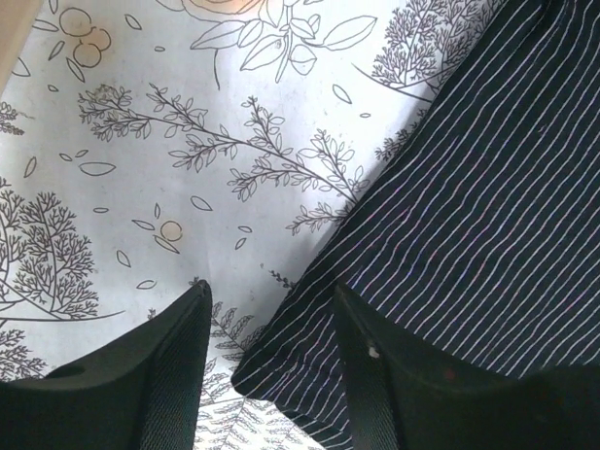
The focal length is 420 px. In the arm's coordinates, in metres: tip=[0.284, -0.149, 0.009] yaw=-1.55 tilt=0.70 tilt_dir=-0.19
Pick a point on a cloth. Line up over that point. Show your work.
Cloth: at (511, 242)
Where the gripper would land: (270, 284)
Error right in the picture ~ 0.094 m
Error up in the picture ~ 0.014 m
Picture right, in the arm's axes = (cos(yaw), sin(yaw)) = (cos(-1.55), sin(-1.55)) = (0.021, -1.000)
Picture up, in the arm's axes = (-sin(yaw), cos(yaw)) = (1.000, 0.021)
Move = error right * picture right + error up * picture up = 0.094 * (0.021, -1.000) + 0.014 * (1.000, 0.021) = (0.016, -0.094) m
Target = tip + move = (0.284, -0.149) + (0.016, -0.094) = (0.300, -0.243) m
Length of the move = sqrt(0.016**2 + (-0.094)**2) = 0.095 m
Lined up before the move (within 0.02 m)? 0.095 >= 0.02, so no
